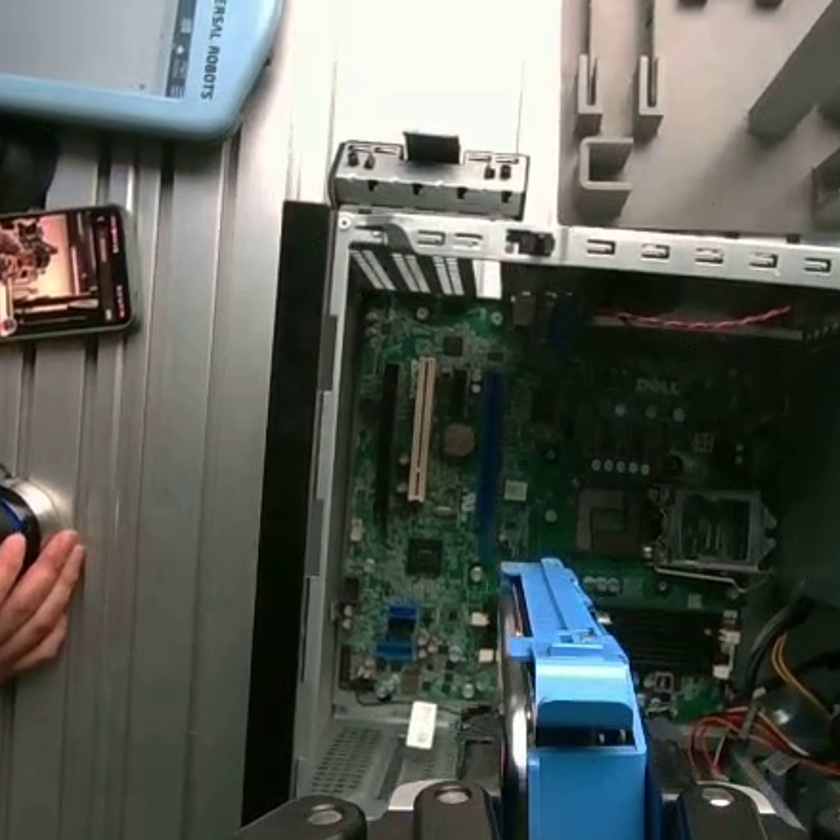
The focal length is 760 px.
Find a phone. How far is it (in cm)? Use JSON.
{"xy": [16, 276], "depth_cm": 46.2}
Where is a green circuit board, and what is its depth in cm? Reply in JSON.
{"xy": [607, 450], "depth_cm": 46.0}
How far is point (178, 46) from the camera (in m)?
0.44
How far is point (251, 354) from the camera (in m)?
0.47
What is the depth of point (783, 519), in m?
0.43
